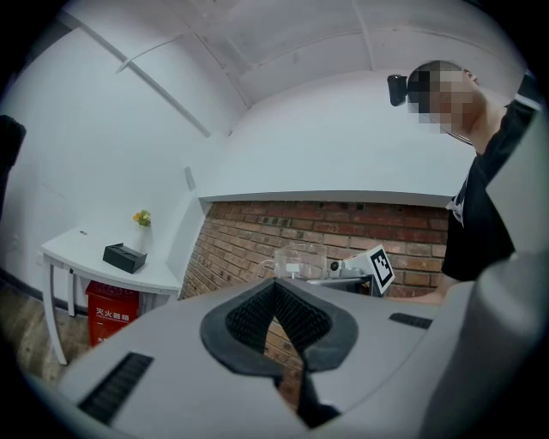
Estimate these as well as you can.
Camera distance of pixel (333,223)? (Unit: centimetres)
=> approximately 58.0 centimetres
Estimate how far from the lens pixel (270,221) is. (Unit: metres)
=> approximately 0.769 metres
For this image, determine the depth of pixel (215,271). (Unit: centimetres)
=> approximately 83.5 centimetres
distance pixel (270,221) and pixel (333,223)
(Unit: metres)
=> approximately 0.355 metres
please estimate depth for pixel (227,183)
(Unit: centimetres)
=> approximately 91.6 centimetres
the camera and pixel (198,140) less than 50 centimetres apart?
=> no
